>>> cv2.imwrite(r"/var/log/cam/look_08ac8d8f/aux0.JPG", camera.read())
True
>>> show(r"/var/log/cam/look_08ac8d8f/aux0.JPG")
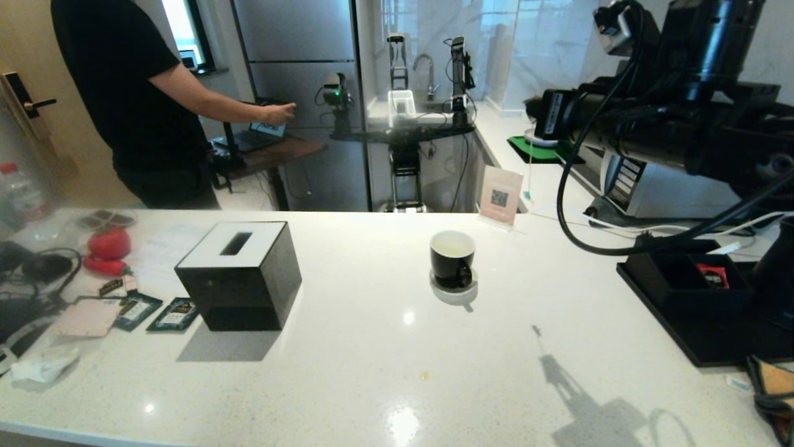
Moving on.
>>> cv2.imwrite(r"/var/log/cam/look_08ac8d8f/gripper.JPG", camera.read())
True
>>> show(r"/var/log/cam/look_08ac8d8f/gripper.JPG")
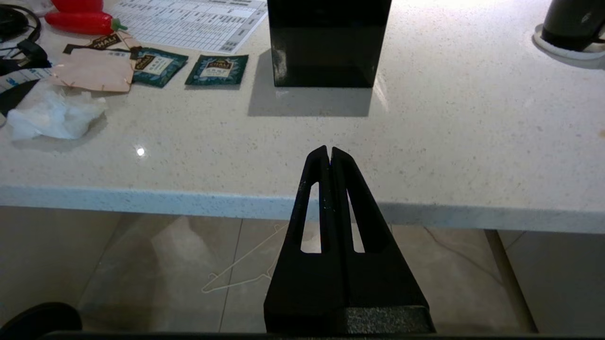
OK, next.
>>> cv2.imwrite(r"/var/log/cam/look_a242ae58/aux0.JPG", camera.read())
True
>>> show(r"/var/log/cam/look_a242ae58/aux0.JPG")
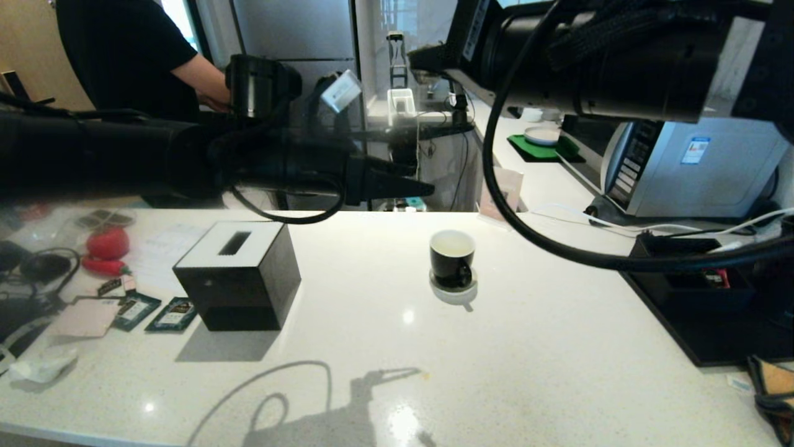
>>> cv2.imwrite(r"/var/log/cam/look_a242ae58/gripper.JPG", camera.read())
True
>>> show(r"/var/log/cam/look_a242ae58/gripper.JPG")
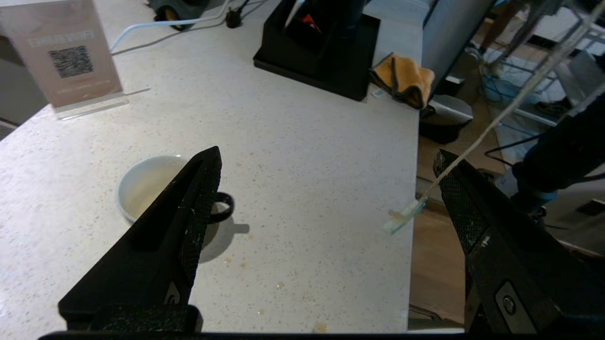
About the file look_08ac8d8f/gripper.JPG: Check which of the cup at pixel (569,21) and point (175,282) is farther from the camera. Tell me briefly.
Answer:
Point (175,282), by depth.
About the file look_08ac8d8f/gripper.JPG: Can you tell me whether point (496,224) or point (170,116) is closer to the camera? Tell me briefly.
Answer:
Going with point (496,224).
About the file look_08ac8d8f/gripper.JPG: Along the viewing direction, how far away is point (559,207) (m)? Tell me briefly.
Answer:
Point (559,207) sits about 0.285 metres away.
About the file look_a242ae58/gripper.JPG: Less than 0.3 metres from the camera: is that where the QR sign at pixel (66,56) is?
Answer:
No.
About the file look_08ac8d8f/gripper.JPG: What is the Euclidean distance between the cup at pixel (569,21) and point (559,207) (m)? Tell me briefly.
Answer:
About 0.331 metres, straight-line.
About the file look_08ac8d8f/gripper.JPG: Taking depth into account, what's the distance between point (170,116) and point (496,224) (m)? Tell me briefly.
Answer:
Straight line: 0.366 metres.
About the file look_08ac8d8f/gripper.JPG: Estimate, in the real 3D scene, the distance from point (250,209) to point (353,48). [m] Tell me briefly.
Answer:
Straight line: 0.225 metres.
